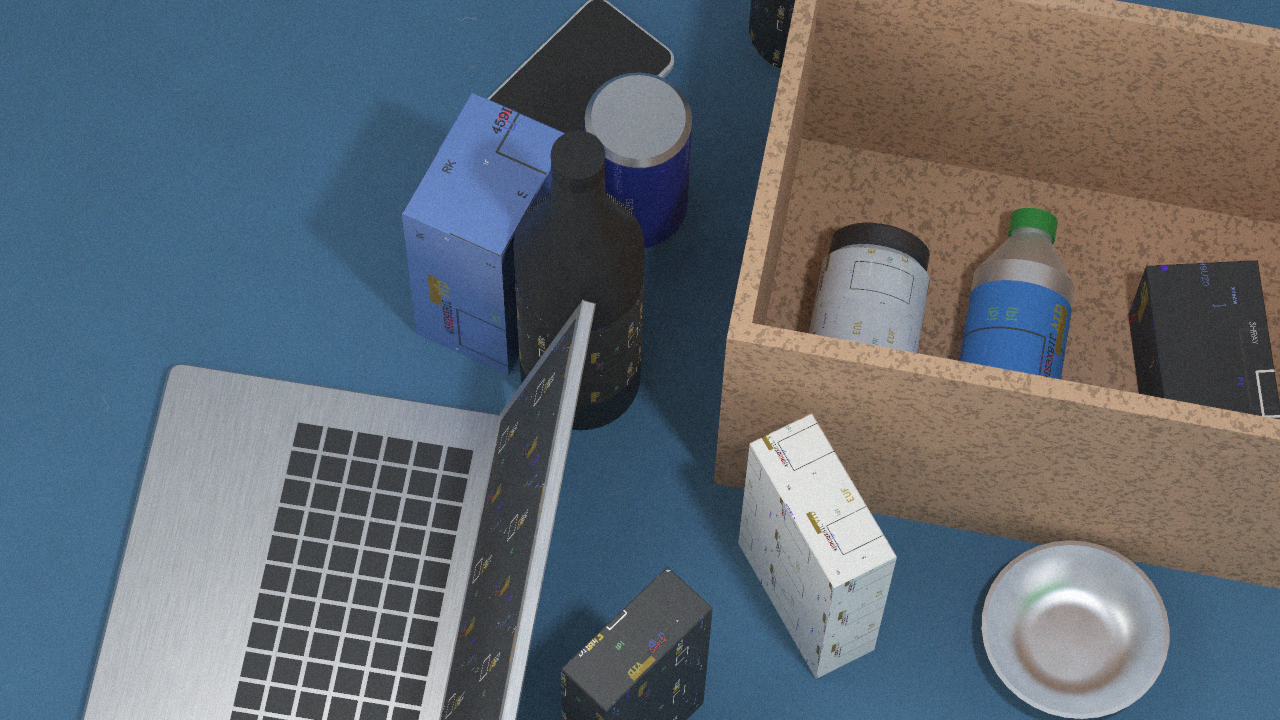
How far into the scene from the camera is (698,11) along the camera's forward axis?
215.6cm

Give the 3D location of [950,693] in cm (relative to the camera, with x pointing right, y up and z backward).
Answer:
(18.8, -20.2, -196.6)

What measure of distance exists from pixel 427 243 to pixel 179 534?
0.245 m

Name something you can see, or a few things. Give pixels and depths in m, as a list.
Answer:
- bottle (576, 267): 1.843 m
- box (643, 659): 1.789 m

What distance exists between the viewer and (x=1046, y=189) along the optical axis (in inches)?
82.75

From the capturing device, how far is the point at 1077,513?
6.397 ft

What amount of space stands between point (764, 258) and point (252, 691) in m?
0.412

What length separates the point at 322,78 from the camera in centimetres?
213.2

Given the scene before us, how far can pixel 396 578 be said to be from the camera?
197.8cm

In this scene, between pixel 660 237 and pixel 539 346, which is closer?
pixel 539 346

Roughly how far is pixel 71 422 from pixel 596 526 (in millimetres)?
336

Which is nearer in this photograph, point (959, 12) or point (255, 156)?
point (959, 12)

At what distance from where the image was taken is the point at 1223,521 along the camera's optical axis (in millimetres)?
1917

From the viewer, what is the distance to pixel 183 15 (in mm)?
2150

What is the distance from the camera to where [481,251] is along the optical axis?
1895 millimetres

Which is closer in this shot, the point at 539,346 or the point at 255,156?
the point at 539,346

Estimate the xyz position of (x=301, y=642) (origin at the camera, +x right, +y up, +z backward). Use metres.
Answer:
(-0.205, -0.171, -1.960)

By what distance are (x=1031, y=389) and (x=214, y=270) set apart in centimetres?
56.3
